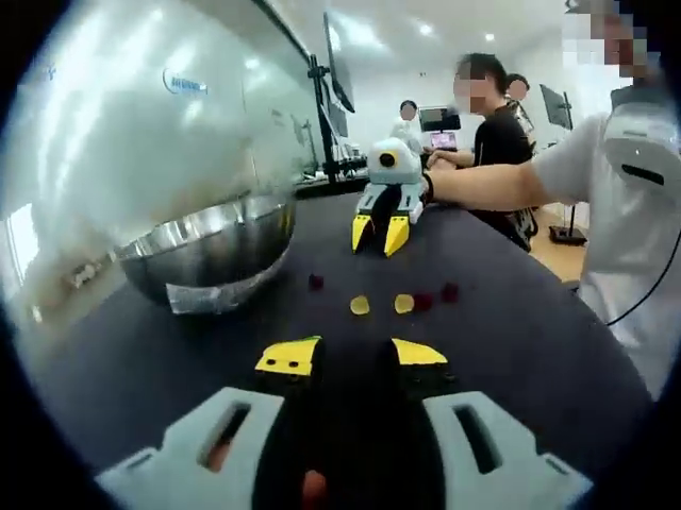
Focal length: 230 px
(1) distance from camera to pixel (205,205) (mm)?
Solution: 718
(2) What distance separates pixel (288,126) from the camera (mm)?
Solution: 1563
(3) What margin of depth does pixel (461,138) have over pixel (187,162) (mm)?
Solution: 2202
(4) need distance pixel (205,205) to pixel (288,126)
I need it in mm.
Solution: 1169
(5) Where along the depth axis is pixel (386,98), counting from the camera (mm)?
Solution: 2993
(6) Give me the range from the camera to pixel (429,249). I need it in mm.
Solution: 266
(7) How far is pixel (429,249) from pixel (187,162) (mm)?
Solution: 780
